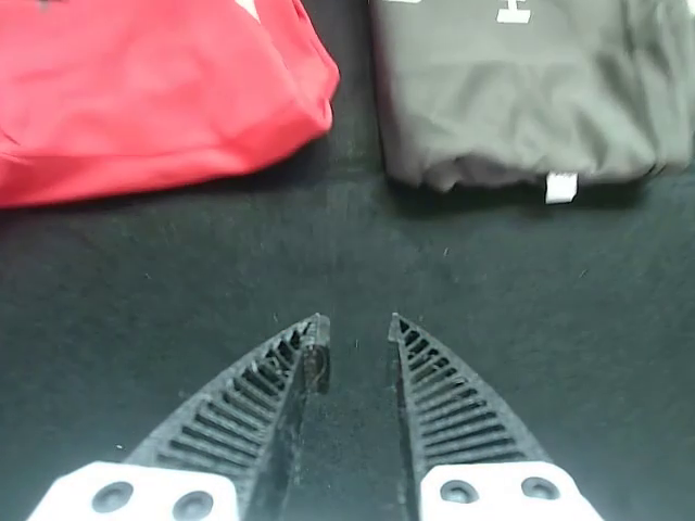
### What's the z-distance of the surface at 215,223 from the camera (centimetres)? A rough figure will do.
Approximately 24 cm

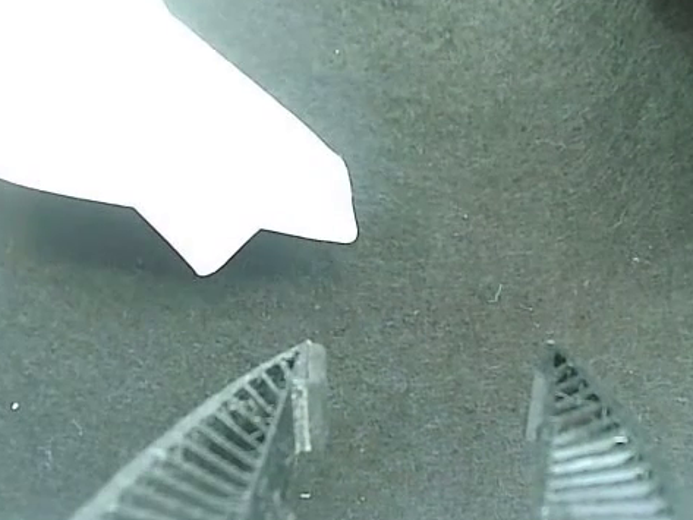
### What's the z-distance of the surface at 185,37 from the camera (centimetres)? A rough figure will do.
Approximately 15 cm

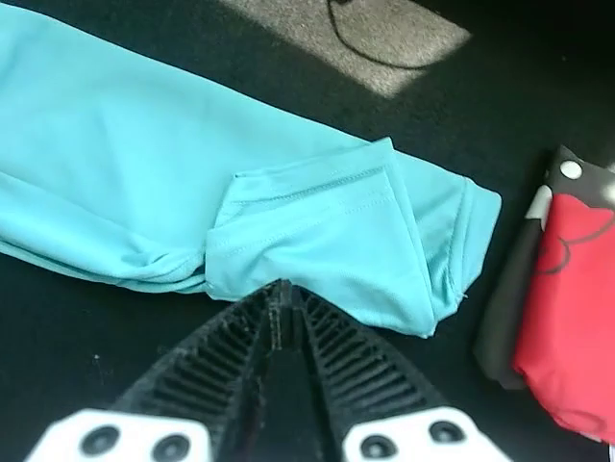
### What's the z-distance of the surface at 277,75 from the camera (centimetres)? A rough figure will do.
Approximately 28 cm

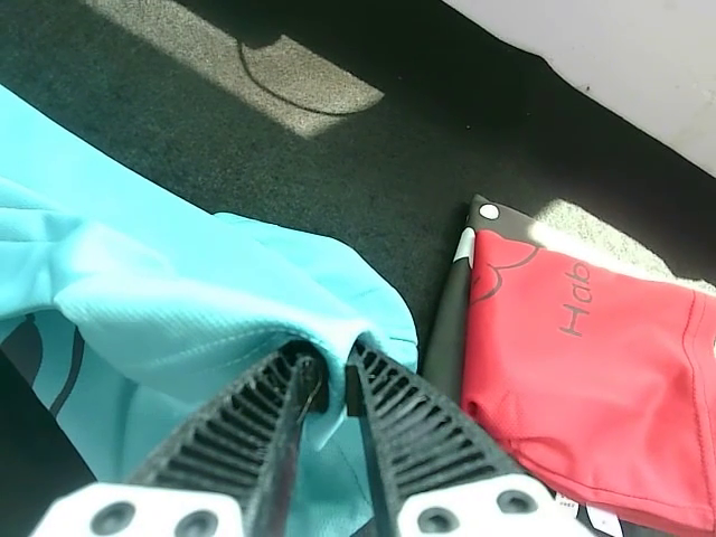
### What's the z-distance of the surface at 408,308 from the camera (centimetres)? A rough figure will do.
Approximately 29 cm

